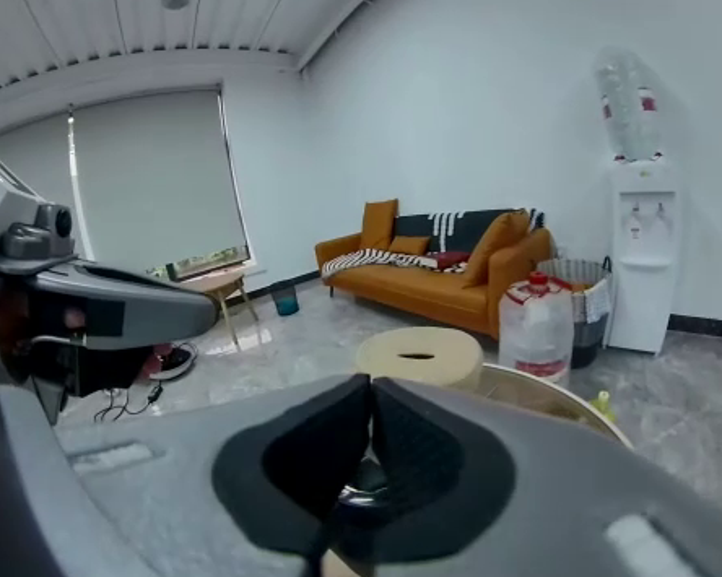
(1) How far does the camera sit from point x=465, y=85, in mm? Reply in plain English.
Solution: Point x=465, y=85 lies at roughly 1207 mm from the camera.
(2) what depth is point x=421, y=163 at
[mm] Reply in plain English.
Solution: The camera is separated from point x=421, y=163 by 1737 mm.
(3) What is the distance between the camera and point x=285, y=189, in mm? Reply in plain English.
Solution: The camera sees point x=285, y=189 at a depth of 2738 mm.
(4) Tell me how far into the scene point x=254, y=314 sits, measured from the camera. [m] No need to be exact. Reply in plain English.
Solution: The z-distance from the camera to point x=254, y=314 is 2.35 m.
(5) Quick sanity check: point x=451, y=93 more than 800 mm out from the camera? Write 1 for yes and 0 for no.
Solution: 1
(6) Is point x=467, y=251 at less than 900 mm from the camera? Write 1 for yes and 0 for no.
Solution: 0
